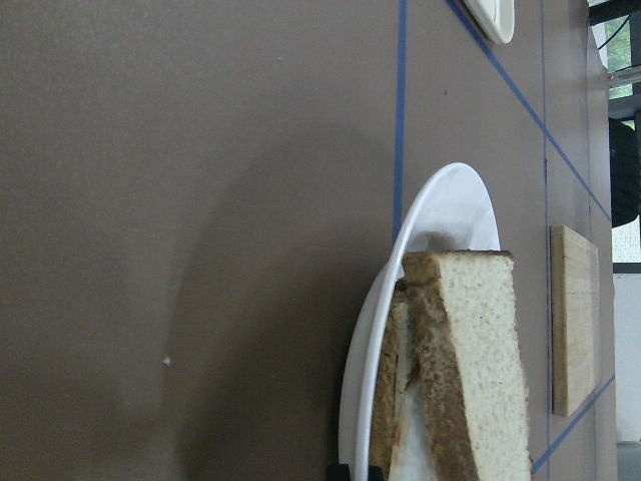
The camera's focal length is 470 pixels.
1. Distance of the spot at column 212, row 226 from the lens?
Around 15.8 cm.
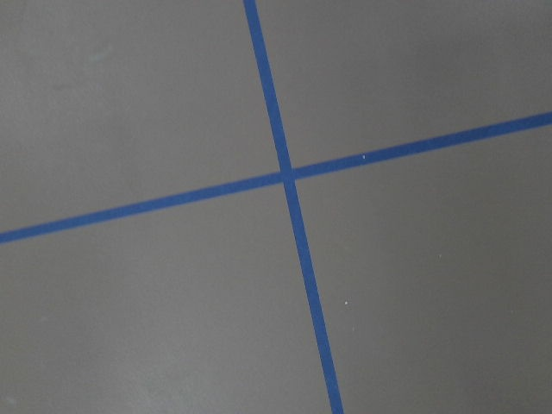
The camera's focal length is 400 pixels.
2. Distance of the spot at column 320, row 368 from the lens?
Around 35.2 cm.
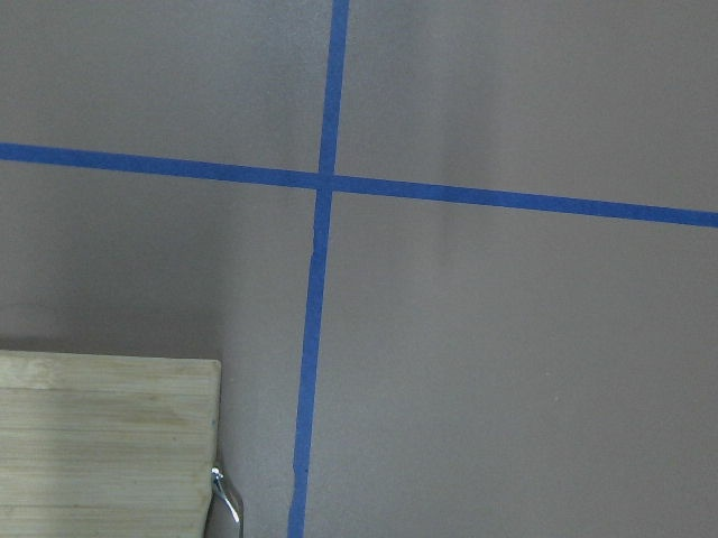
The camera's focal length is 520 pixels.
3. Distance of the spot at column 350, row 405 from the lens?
Around 33.3 cm.
